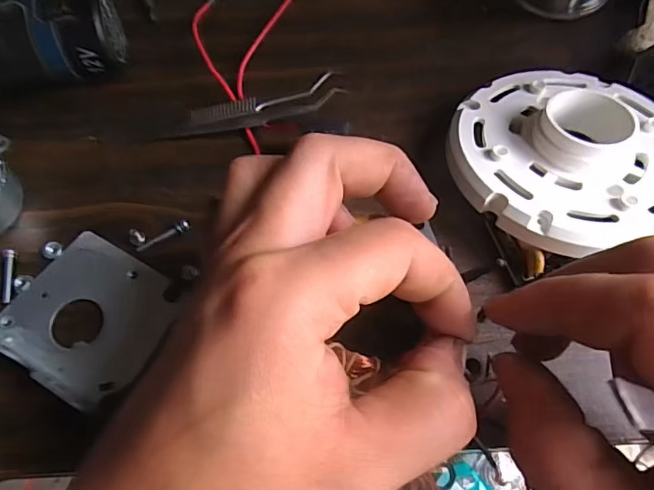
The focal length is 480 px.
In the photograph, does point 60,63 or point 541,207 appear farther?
point 60,63

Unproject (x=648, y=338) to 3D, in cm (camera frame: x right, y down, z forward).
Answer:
(7.3, 2.1, 10.9)

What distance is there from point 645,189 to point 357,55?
0.553 ft

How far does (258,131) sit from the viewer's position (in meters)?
0.260

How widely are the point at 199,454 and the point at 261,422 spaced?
0.018 m

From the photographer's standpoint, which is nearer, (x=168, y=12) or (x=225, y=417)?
(x=225, y=417)

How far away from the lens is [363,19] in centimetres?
30.3

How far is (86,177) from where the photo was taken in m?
0.254

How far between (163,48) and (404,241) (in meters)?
0.225

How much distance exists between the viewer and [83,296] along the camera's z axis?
0.221m

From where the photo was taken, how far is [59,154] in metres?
0.261

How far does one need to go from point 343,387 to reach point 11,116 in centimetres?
24.9

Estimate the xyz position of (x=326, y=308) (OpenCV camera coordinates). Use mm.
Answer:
(0, 16, 125)

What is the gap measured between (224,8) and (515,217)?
0.728 feet

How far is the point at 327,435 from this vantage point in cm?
12.2

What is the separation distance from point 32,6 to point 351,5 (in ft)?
0.581

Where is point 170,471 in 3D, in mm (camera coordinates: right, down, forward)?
(-39, 57, 120)

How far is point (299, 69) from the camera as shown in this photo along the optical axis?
28.4 cm

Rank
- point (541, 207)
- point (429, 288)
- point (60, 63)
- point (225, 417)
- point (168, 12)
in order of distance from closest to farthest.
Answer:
point (225, 417) < point (429, 288) < point (541, 207) < point (60, 63) < point (168, 12)

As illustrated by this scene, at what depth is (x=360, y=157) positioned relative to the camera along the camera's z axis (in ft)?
0.521

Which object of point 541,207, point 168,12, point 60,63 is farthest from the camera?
point 168,12

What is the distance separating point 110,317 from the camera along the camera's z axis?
215mm
